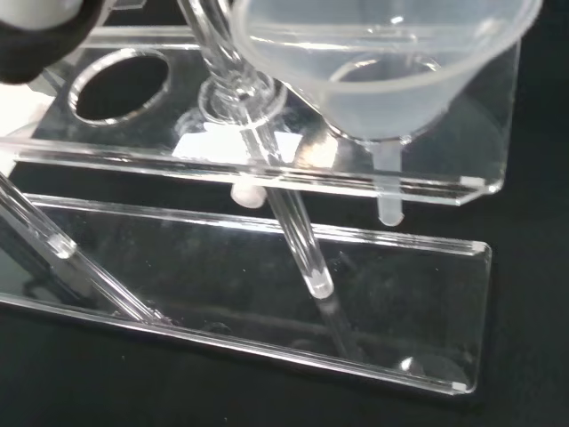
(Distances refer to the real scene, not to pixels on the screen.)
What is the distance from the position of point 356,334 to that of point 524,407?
0.312 ft

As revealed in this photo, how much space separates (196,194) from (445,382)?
0.745ft

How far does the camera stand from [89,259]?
0.411 meters

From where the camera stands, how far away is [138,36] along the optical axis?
0.818 ft

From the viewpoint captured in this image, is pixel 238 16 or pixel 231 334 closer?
pixel 238 16

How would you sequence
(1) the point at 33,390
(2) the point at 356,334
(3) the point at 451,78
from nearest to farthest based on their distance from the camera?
(3) the point at 451,78 → (2) the point at 356,334 → (1) the point at 33,390

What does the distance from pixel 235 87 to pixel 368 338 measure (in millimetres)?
185

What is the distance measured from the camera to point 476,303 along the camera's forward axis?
1.044 ft

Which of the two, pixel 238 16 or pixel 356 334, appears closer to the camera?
pixel 238 16

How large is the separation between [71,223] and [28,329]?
0.291ft

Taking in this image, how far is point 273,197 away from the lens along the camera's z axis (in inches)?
9.79

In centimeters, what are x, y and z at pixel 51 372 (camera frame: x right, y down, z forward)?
(-15.7, 10.5, 36.5)

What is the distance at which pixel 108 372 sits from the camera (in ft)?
1.161

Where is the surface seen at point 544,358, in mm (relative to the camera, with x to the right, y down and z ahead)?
(138, 78, 294)

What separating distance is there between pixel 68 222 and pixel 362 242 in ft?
0.784

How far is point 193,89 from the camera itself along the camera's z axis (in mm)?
213

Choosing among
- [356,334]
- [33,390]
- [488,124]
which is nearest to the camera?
[488,124]

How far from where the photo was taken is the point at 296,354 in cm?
32.6

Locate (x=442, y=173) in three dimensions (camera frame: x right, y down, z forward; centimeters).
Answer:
(4.7, -1.2, 16.4)

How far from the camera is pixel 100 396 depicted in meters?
0.345

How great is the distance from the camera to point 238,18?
0.580ft

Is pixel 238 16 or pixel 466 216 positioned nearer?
pixel 238 16

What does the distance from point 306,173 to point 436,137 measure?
0.139 ft
